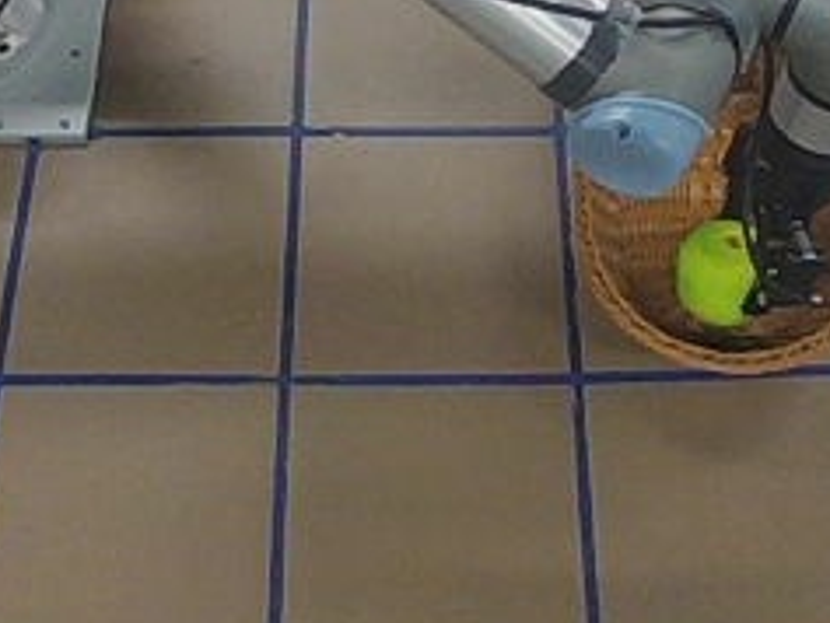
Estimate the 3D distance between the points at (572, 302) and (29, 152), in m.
0.509
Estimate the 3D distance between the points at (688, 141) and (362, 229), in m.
0.424
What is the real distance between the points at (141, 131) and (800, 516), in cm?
65.8
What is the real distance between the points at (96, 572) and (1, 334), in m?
0.223
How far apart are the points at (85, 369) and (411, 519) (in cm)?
29.8
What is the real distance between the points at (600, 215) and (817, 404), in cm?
23.3
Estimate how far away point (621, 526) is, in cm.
100.4
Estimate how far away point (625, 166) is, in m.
0.782
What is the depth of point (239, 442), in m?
1.039
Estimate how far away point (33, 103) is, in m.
1.185
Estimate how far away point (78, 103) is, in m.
1.187
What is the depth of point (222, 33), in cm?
123.9
